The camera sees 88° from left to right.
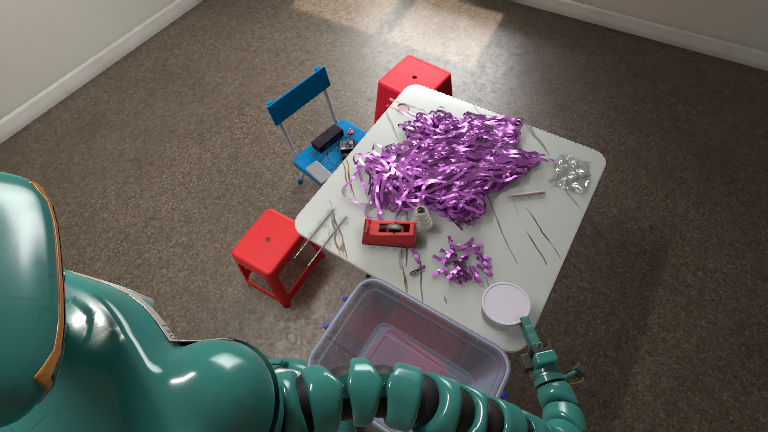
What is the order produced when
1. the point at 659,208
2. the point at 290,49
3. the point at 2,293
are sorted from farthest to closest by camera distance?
1. the point at 290,49
2. the point at 659,208
3. the point at 2,293

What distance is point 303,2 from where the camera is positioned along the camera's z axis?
9.718 ft

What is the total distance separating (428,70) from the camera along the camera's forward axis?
1.892 metres

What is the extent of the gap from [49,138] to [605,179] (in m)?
3.123

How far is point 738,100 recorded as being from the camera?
2.219 metres

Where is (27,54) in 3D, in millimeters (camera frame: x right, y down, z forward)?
(-2055, -931, 2295)

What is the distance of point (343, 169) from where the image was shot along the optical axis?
1415mm

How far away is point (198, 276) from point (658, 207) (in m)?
2.184

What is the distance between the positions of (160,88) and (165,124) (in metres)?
0.345

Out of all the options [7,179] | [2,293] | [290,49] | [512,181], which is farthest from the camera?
[290,49]

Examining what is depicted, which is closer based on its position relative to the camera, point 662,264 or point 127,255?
point 662,264

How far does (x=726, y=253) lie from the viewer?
1753 mm

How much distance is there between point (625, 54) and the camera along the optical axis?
2469 millimetres

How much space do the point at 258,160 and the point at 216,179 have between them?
24.0 centimetres

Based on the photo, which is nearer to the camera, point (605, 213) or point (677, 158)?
point (605, 213)

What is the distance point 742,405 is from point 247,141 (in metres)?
2.491

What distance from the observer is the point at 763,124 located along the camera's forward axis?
2121 millimetres

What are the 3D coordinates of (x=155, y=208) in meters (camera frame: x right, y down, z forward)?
(-1.176, -0.039, 2.049)

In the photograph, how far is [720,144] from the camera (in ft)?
6.781

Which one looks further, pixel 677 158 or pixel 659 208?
pixel 677 158

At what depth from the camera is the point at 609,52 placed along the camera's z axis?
8.159ft

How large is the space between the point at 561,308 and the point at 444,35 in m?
1.913

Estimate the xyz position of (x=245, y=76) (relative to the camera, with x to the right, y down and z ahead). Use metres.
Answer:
(-0.889, -0.896, 2.556)
